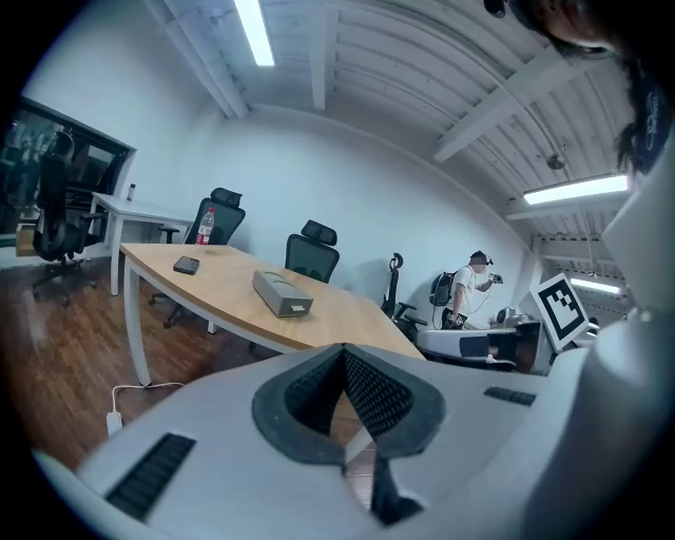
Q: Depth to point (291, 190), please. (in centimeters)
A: 181.4 cm
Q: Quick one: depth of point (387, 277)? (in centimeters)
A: 206.6 cm
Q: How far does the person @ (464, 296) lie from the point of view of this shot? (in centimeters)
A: 151.5 cm
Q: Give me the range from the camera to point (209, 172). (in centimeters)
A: 163.5 cm
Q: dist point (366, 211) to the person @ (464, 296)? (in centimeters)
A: 155.2 cm
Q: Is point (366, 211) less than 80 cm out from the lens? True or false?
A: False
